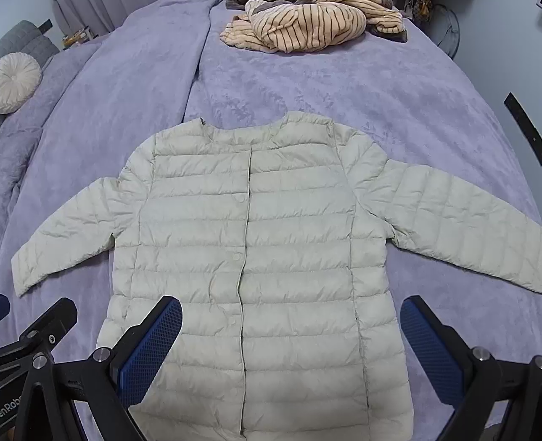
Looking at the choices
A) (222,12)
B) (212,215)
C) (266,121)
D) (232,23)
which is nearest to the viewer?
(212,215)

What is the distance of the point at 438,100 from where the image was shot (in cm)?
44.1

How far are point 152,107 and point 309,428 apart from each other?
688 mm

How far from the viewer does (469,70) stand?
42.20 inches

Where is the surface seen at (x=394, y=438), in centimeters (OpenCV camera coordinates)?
(15.1, 27.8, 21.4)

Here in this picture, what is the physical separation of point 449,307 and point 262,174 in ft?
1.175

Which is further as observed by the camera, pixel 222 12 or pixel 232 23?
pixel 222 12

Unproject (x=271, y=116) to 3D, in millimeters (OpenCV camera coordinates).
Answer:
(-1, -208, 491)

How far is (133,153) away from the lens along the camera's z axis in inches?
17.45

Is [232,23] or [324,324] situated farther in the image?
[232,23]

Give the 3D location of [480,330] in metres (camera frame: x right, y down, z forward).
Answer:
(0.306, 0.163, 0.264)

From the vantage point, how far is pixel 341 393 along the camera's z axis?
0.835 ft

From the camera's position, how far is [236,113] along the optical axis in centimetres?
50.3

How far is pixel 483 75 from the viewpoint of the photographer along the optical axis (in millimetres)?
968

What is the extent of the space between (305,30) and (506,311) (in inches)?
29.43

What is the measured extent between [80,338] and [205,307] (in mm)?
282

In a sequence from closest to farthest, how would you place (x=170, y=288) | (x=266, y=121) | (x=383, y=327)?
(x=383, y=327) → (x=170, y=288) → (x=266, y=121)

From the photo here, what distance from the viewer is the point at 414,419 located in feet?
0.783

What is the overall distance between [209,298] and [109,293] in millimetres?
205

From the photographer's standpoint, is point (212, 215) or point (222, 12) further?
point (222, 12)

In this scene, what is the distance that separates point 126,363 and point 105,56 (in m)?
1.165

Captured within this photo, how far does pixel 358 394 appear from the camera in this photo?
0.251 meters

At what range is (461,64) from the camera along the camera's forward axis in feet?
3.701
